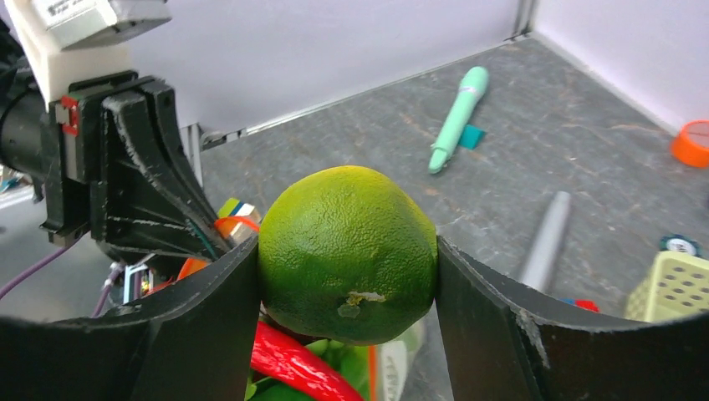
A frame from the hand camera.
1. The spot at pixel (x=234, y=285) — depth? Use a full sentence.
From the viewpoint of this photo, the spot at pixel (x=234, y=285) is 10.3 cm away.
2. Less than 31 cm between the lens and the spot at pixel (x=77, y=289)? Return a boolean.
false
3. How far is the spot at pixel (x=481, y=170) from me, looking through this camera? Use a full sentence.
The depth of the spot at pixel (x=481, y=170) is 54.6 cm.
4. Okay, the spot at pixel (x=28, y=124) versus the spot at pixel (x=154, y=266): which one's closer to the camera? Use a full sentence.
In the depth comparison of the spot at pixel (x=28, y=124) and the spot at pixel (x=154, y=266), the closer one is the spot at pixel (x=28, y=124).
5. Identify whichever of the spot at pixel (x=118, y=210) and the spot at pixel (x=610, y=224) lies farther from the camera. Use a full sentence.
Between the spot at pixel (x=118, y=210) and the spot at pixel (x=610, y=224), the object deeper in the scene is the spot at pixel (x=610, y=224).
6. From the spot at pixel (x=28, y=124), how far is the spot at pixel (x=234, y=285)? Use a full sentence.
distance from the spot at pixel (x=28, y=124) to the spot at pixel (x=234, y=285) is roughly 18.1 cm
